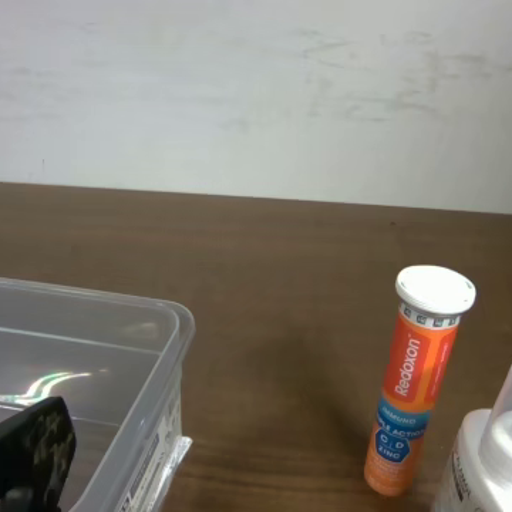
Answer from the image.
> If the image is covered over from the top downward, is the orange Redoxon tube located at (435, 290) hidden before the white bottle located at (499, 478)?
yes
> If the image were cropped to keep only x >= width / 2, would the white bottle located at (499, 478) be cut out?
no
> Which side border of the image, left or right, has more space between it and the orange Redoxon tube located at (435, 290)?
left
> If a horizontal line sweeps up the photo from its bottom edge, which would it touch first, the orange Redoxon tube located at (435, 290) or the white bottle located at (499, 478)?
the white bottle
